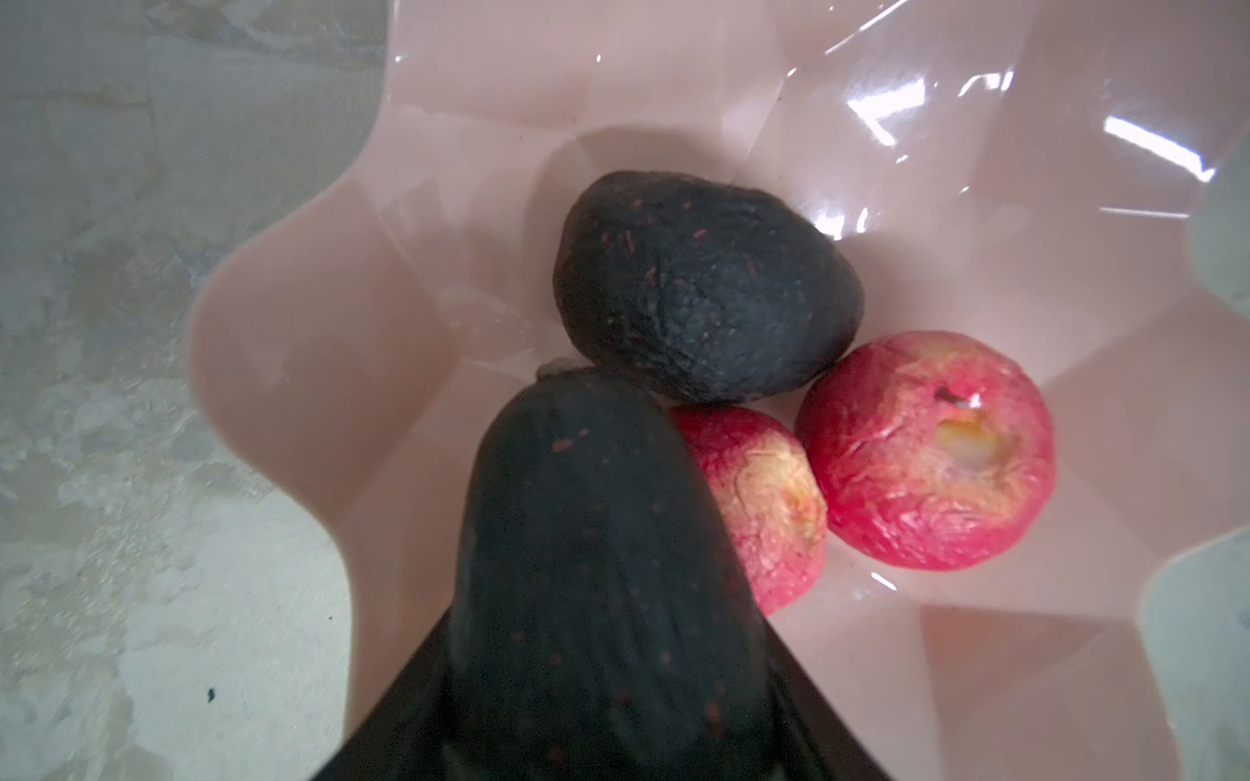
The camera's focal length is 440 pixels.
> For the avocado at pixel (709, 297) to end up at the red apple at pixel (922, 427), does it shift right or left?
right
> From the viewpoint of the camera, is the avocado to the right or left of the fruit bowl at pixel (1004, 144)?
left
> Toward the red apple in the image: is the fruit bowl at pixel (1004, 144) moved up or down?
down
> In the image, to move the red apple to the avocado, is the direction down or up?
up
